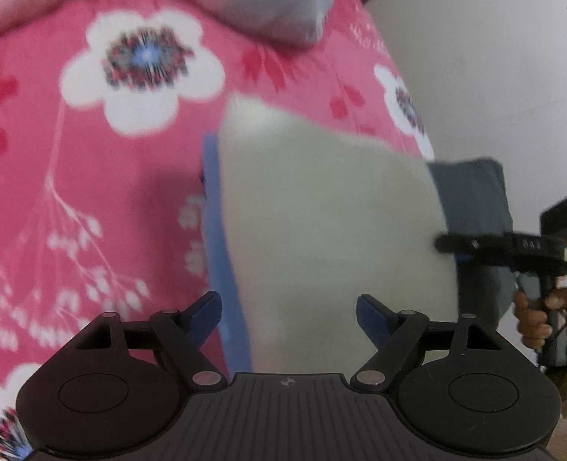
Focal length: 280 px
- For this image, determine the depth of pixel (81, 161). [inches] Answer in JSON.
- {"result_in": 10.3}
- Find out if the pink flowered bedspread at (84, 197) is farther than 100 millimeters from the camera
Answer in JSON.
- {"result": true}
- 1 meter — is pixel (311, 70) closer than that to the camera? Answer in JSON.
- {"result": true}
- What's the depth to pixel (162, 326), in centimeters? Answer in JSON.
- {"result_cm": 8.6}
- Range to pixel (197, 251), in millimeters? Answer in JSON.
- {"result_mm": 311}
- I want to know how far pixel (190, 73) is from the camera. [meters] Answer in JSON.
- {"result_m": 0.350}
